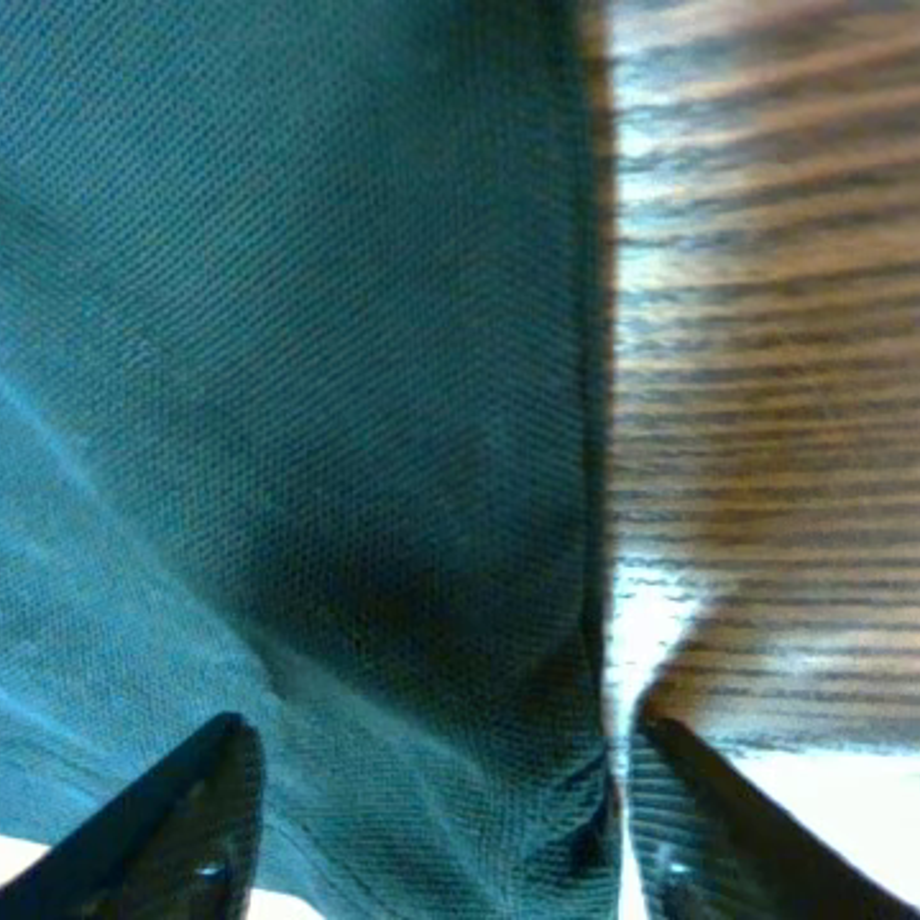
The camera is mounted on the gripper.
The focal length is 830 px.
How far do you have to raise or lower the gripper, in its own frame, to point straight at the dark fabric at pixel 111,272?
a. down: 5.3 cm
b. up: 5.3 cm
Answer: b
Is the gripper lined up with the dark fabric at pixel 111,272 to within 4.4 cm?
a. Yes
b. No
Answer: b
